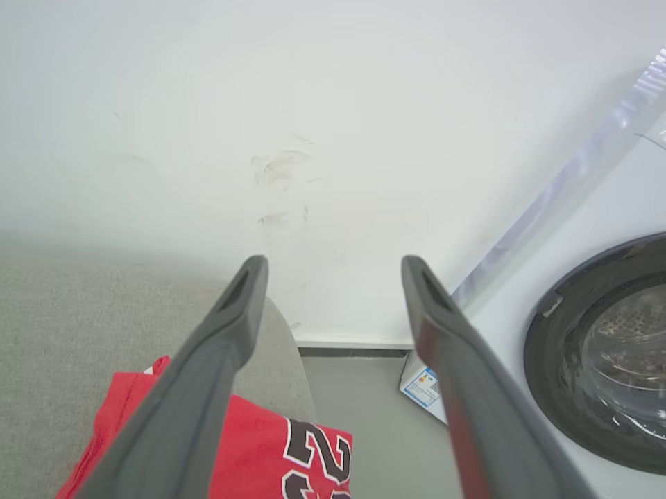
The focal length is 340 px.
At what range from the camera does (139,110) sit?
398 mm

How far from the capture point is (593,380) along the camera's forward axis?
23.76 inches

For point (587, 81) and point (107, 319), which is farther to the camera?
point (587, 81)

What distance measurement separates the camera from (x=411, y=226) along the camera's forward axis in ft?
2.031

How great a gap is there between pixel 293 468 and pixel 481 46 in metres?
0.532

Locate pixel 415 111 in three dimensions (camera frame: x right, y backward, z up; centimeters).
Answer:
(11.8, -48.2, 19.9)

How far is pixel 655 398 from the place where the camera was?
59.3cm

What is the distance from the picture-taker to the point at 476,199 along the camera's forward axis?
0.613m

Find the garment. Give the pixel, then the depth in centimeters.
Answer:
[264, 450], 26.7 centimeters

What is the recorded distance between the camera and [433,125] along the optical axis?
0.502m

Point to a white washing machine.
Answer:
(652,278)

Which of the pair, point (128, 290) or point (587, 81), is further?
point (587, 81)

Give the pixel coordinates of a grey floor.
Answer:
(368,416)

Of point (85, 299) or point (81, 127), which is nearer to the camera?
point (85, 299)

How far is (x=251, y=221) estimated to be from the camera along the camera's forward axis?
1.746ft

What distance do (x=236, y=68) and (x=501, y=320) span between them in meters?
0.571

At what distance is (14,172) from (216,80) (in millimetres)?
278

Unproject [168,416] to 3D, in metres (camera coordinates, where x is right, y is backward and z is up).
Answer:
(-0.030, -0.061, -0.031)

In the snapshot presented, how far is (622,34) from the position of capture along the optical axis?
18.30 inches

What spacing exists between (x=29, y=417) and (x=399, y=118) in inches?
19.78
